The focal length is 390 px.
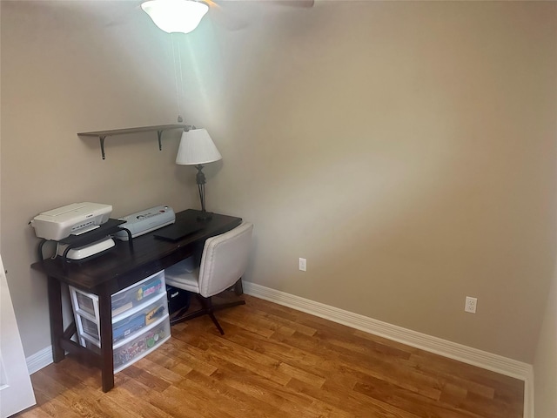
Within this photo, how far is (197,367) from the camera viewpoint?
7.80ft

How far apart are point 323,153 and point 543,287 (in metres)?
1.44

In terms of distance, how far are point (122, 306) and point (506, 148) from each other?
7.54ft

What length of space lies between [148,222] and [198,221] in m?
0.39

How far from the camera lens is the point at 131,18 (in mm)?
2605

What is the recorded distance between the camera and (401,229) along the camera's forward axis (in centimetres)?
243

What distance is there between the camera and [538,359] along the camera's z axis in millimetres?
2064

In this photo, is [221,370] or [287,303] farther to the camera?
[287,303]

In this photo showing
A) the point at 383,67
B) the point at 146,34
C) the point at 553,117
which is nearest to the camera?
the point at 553,117

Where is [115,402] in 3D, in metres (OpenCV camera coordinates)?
(-0.88, 1.04, 2.12)

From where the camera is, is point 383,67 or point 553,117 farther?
point 383,67

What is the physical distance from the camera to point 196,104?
9.94 feet

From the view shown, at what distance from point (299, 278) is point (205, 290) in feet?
2.48

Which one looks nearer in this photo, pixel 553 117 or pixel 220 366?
pixel 553 117

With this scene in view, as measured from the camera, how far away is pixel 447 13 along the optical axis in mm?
2010

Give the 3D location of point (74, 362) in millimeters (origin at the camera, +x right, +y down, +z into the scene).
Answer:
(-1263, 951, 2436)

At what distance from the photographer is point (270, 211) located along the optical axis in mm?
2949

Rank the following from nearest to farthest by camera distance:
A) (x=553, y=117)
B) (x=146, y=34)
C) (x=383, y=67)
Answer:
(x=553, y=117)
(x=383, y=67)
(x=146, y=34)

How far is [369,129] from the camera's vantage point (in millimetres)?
2377

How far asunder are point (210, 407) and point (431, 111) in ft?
6.53

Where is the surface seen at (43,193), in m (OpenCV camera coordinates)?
(-1.36, -0.09, 2.28)

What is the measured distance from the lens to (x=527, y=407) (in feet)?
6.66

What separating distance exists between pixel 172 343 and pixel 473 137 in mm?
2218
